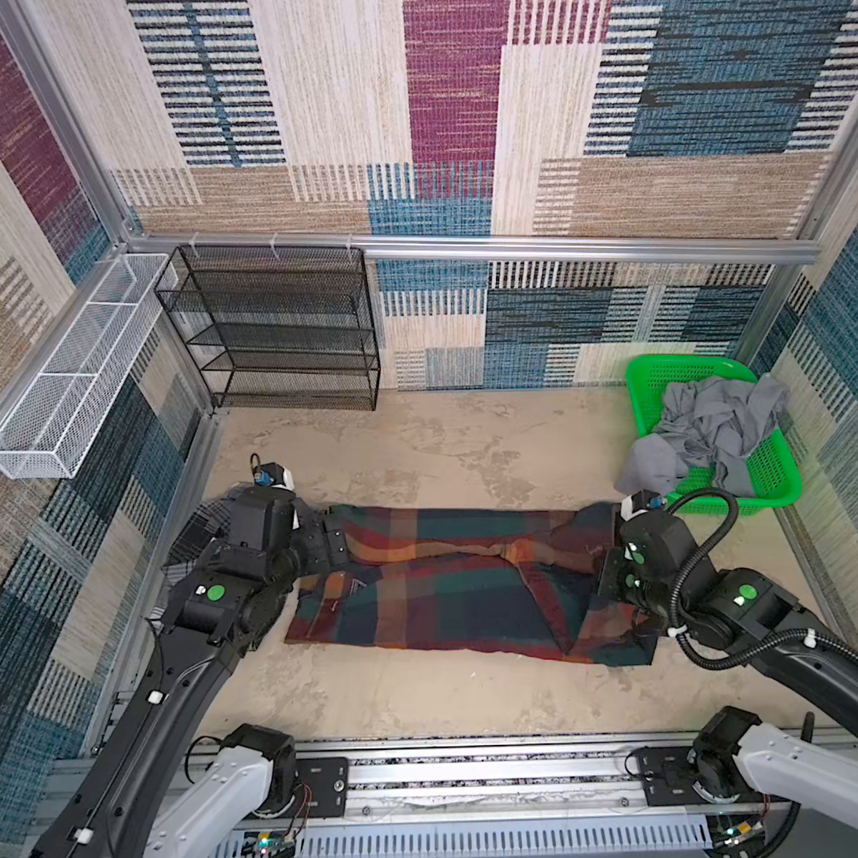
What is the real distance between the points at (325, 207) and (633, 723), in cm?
96.2
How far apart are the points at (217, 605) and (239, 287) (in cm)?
74.1
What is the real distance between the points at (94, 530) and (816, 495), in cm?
124.9
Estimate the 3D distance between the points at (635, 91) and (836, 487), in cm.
72.6
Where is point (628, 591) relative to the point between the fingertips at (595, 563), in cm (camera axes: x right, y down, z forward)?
0.7, 0.7, -12.6
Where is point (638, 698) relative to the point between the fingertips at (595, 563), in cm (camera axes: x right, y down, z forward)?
7.5, 21.4, 3.6
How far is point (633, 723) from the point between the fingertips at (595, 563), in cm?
24.9
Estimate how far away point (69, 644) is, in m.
0.807
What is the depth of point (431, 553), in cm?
95.2
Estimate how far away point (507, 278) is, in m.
1.065
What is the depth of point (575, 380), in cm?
127.3
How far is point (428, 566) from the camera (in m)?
0.938
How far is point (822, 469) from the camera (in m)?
0.973
